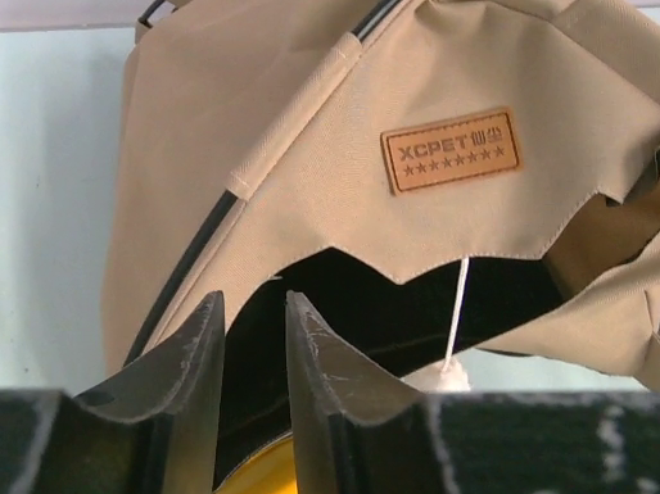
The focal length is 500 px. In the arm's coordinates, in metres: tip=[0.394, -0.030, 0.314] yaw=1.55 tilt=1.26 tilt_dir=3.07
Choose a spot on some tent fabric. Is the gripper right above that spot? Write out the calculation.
Tent fabric: at (509, 62)
Where the gripper would land: (201, 391)
Gap right in the image: about 0.127 m
Gap up in the image: about 0.130 m
Image right, in the arm's axes = (cos(yaw), sin(yaw)) = (cos(1.55), sin(1.55)) = (0.021, 1.000)
Image up, in the arm's axes = (-sin(yaw), cos(yaw)) = (-1.000, 0.021)
Move = gap right * image right + gap up * image up = 0.127 * (0.021, 1.000) + 0.130 * (-1.000, 0.021) = (-0.127, 0.130) m
Goal = tip + move = (0.394, -0.030) + (-0.127, 0.130) = (0.267, 0.100) m
Length of the move = sqrt((-0.127)^2 + 0.130^2) = 0.182 m
Lined up (within 0.02 m)? 0.182 >= 0.02, so no
